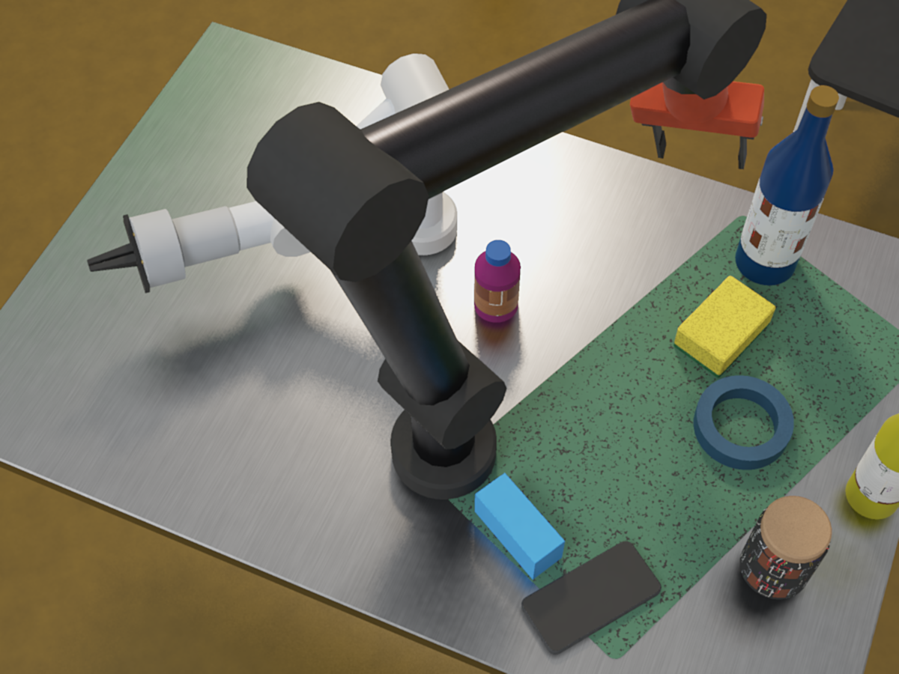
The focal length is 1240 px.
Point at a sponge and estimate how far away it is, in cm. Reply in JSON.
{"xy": [724, 326], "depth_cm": 147.0}
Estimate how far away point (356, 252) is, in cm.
88.9
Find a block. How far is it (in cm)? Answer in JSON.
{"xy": [519, 526], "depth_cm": 133.1}
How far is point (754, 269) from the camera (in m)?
1.530
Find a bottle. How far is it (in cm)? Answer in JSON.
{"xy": [497, 282], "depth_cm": 145.5}
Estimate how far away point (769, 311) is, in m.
1.481
